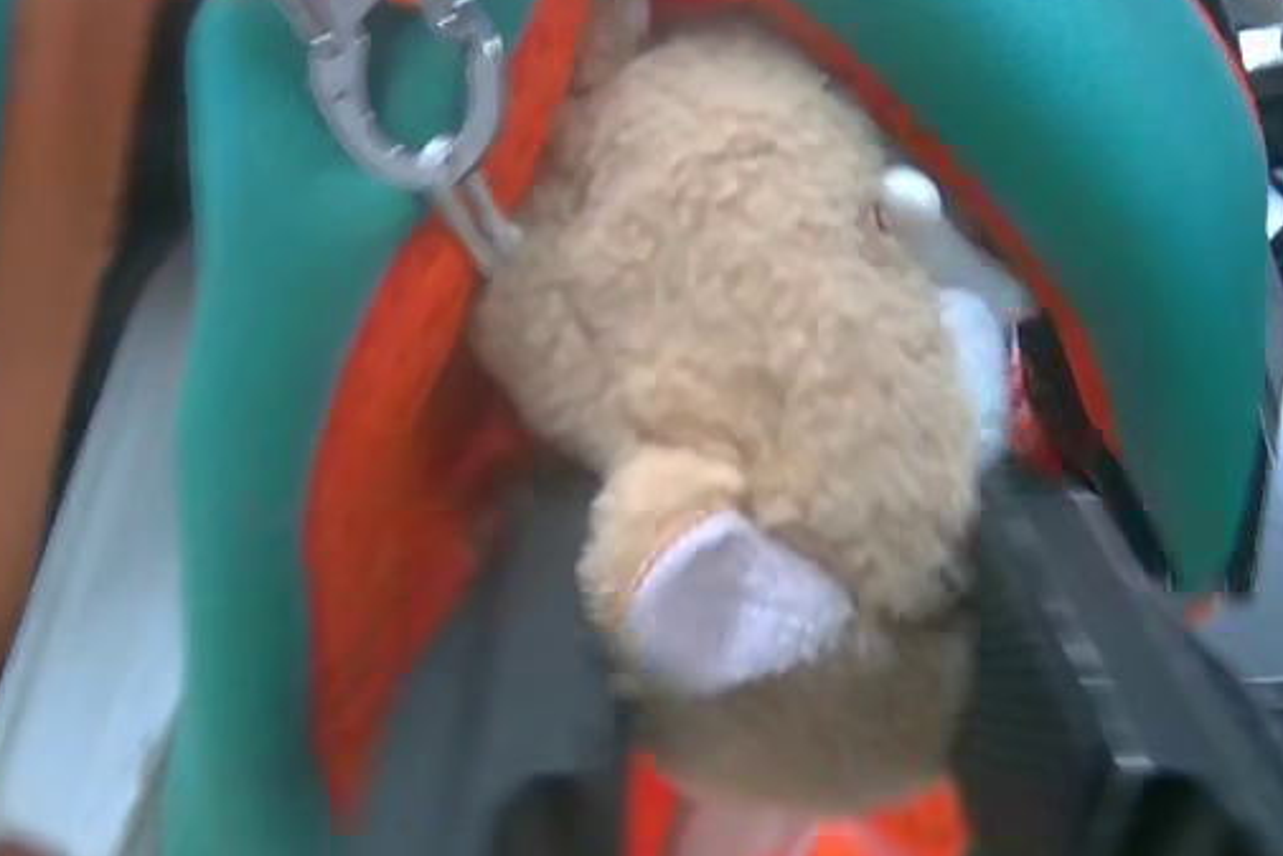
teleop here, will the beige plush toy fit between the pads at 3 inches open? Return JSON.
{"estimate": true}

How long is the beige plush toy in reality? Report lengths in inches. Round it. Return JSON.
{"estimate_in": 3}

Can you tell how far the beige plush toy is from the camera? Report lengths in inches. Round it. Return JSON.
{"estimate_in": 3}

